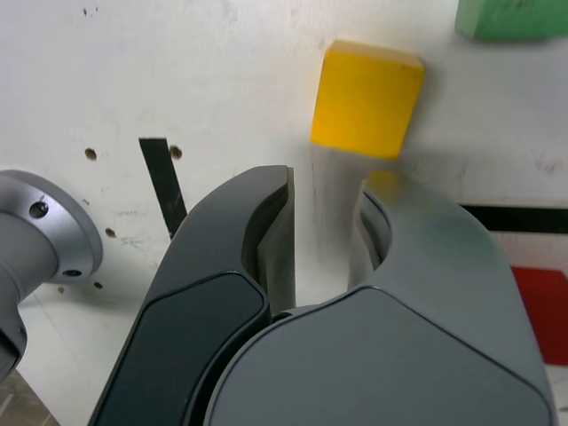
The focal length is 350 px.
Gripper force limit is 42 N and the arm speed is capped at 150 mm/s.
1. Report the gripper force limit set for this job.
42 N
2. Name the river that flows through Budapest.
The Danube
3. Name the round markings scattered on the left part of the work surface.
Small dark holes
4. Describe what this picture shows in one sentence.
A grey two-fingered gripper is open over a white surface, with a yellow block just ahead of it and green and red blocks partly in view at the right.
5. how far away is pixel (538, 300) from the camera in this shot
19 cm.
6. distance from camera to the yellow cube seen at (366, 98)?
14 cm.
7. Distance of the green cube seen at (510, 18) from the lens?
12 cm.
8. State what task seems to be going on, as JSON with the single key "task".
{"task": "picking up a block with the gripper"}
